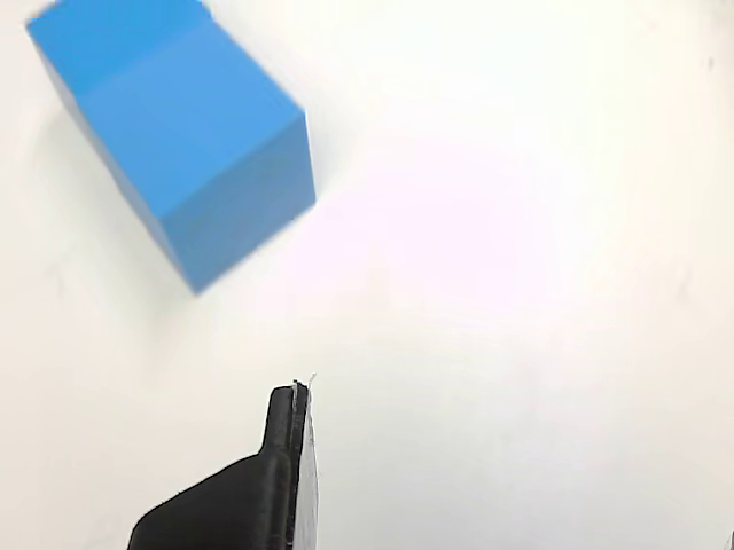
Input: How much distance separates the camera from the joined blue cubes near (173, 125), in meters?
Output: 0.215m.
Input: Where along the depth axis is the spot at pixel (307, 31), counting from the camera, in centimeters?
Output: 29.4cm.
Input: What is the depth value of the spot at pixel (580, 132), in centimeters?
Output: 27.9cm.
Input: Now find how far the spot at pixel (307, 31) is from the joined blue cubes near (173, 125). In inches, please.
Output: 3.9in.
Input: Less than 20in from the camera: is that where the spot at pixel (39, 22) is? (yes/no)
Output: Yes.
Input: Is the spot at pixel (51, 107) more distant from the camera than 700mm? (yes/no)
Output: No.
